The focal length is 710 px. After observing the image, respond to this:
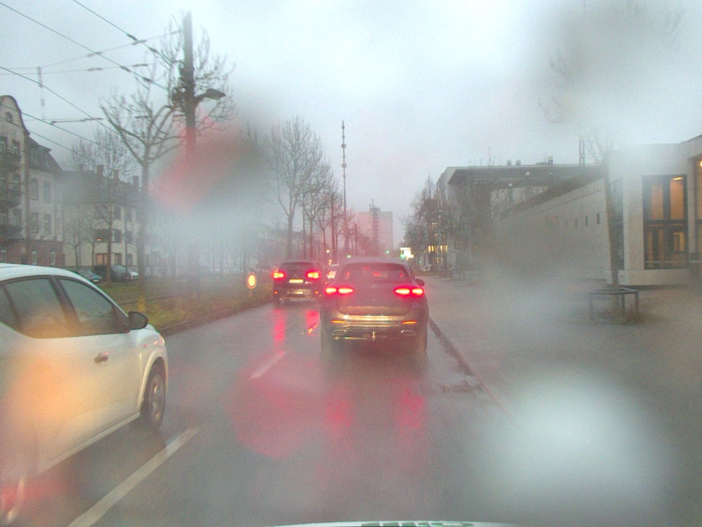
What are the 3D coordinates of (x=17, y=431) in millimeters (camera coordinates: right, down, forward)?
(-1821, 873, 3960)

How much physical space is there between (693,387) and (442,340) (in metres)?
4.22

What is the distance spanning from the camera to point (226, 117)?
18795mm

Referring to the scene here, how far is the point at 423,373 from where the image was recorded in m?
11.2

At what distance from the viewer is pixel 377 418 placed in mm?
11168

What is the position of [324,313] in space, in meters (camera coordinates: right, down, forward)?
(-0.43, 0.76, 11.42)

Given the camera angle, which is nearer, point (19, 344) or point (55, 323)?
point (19, 344)

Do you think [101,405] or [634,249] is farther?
[634,249]

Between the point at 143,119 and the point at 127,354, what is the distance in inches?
541

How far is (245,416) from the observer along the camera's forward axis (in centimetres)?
713

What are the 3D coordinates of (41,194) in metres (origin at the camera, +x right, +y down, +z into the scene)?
(-33.87, -7.21, 79.10)

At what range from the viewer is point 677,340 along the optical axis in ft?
38.9

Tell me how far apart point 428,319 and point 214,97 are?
12.5 meters

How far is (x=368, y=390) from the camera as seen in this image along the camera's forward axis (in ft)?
37.1

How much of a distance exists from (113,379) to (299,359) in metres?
6.01

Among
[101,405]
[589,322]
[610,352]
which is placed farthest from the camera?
[589,322]

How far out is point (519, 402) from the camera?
25.3 feet

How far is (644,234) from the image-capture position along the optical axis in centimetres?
2796

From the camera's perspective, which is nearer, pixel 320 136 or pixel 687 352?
pixel 687 352

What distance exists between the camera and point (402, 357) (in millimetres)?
11343

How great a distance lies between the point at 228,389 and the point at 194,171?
536 inches

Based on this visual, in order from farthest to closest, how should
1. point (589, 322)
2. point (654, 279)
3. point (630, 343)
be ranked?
point (654, 279) > point (589, 322) > point (630, 343)

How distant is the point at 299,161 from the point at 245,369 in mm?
31507
